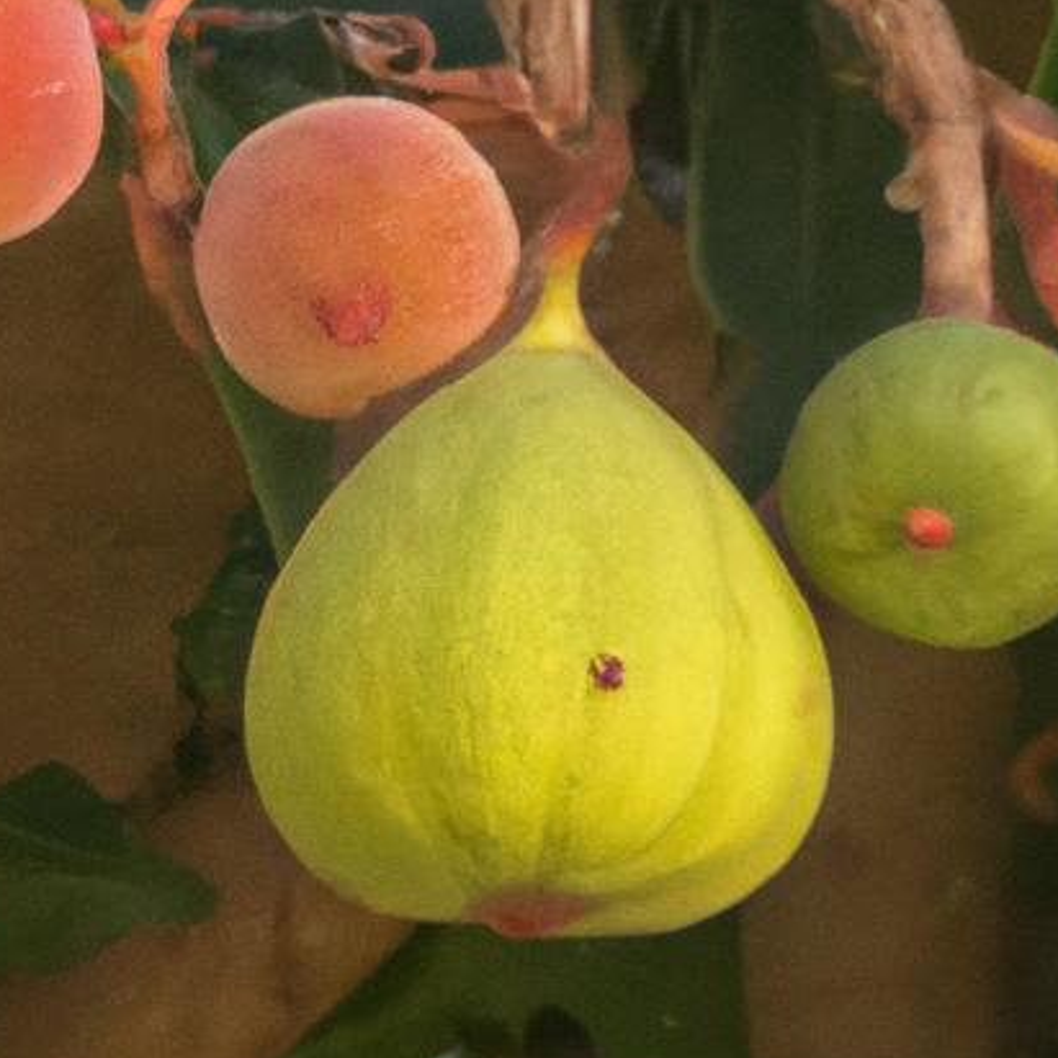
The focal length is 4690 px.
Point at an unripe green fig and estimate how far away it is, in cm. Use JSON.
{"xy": [539, 665], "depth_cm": 33.4}
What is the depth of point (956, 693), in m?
0.54
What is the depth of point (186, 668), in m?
0.55
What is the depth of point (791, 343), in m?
0.48
